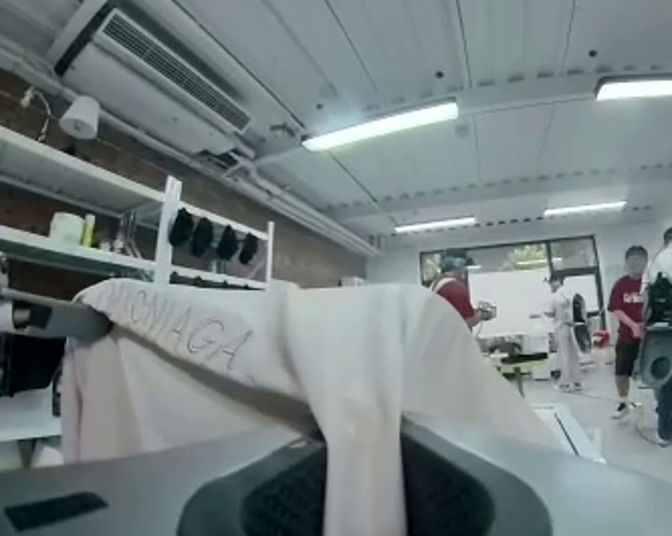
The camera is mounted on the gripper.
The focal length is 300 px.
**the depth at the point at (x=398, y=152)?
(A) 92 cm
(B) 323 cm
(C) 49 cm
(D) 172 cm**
B

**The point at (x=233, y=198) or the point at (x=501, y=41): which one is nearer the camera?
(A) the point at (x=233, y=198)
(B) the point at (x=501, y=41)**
B

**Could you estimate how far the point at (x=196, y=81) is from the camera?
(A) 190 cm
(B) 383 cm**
A

